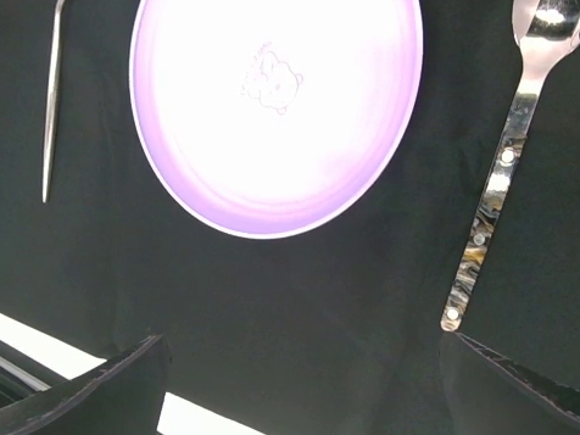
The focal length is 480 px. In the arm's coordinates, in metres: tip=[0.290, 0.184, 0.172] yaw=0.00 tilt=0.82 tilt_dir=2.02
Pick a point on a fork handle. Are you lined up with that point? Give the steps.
Fork handle: pixel (526, 98)
Going straight down, the gripper lands at: (419, 279)
Error right in the image ≈ 0.057 m
Error up in the image ≈ 0.103 m
Image right, in the arm's axes = (cos(yaw), sin(yaw)) = (cos(0.00), sin(0.00)) = (1.000, 0.000)
Image up, in the arm's axes = (-sin(yaw), cos(yaw)) = (0.000, 1.000)
Move = error right * image right + error up * image up = 0.057 * (1.000, 0.000) + 0.103 * (0.000, 1.000) = (0.057, 0.103) m
Goal = tip + move = (0.290, 0.184) + (0.057, 0.103) = (0.347, 0.287) m
Length of the move = sqrt(0.057^2 + 0.103^2) = 0.118 m
Lined up (within 0.02 m)? 0.118 >= 0.02, so no
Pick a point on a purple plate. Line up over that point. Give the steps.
Purple plate: pixel (274, 98)
Going straight down, the gripper lands at: (419, 279)
Error right in the image ≈ -0.098 m
Error up in the image ≈ 0.118 m
Image right, in the arm's axes = (cos(yaw), sin(yaw)) = (cos(0.00), sin(0.00)) = (1.000, 0.000)
Image up, in the arm's axes = (-sin(yaw), cos(yaw)) = (0.000, 1.000)
Move = error right * image right + error up * image up = -0.098 * (1.000, 0.000) + 0.118 * (0.000, 1.000) = (-0.098, 0.118) m
Goal = tip + move = (0.290, 0.184) + (-0.098, 0.118) = (0.192, 0.302) m
Length of the move = sqrt((-0.098)^2 + 0.118^2) = 0.153 m
Lined up before moving (within 0.02 m)? 0.153 >= 0.02, so no
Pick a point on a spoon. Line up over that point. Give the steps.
Spoon: pixel (553, 22)
Going straight down, the gripper lands at: (419, 279)
Error right in the image ≈ 0.068 m
Error up in the image ≈ 0.139 m
Image right, in the arm's axes = (cos(yaw), sin(yaw)) = (cos(0.00), sin(0.00)) = (1.000, 0.000)
Image up, in the arm's axes = (-sin(yaw), cos(yaw)) = (0.000, 1.000)
Move = error right * image right + error up * image up = 0.068 * (1.000, 0.000) + 0.139 * (0.000, 1.000) = (0.068, 0.139) m
Goal = tip + move = (0.290, 0.184) + (0.068, 0.139) = (0.358, 0.323) m
Length of the move = sqrt(0.068^2 + 0.139^2) = 0.155 m
Lined up before moving (within 0.02 m)? 0.155 >= 0.02, so no
